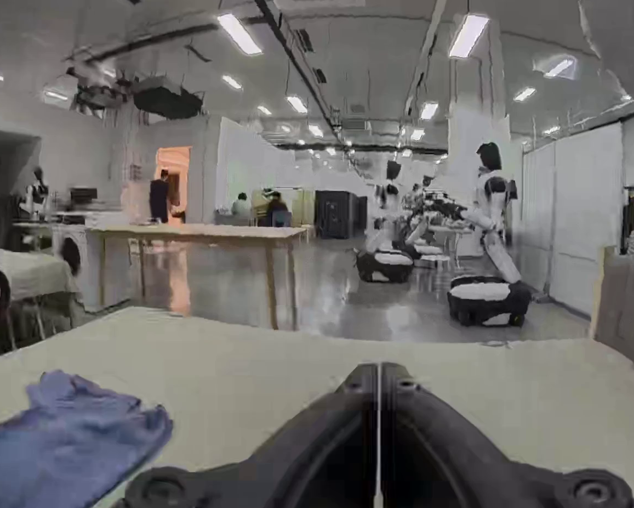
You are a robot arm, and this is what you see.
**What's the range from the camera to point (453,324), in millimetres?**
I'd estimate 2387mm.

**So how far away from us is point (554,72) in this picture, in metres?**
About 5.181m from the camera.

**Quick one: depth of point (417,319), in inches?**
102.5in from the camera.

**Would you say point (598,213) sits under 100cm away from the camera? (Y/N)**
N.

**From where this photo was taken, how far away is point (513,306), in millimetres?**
About 2111mm from the camera.

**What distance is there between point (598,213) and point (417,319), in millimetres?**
Close to 1928mm.

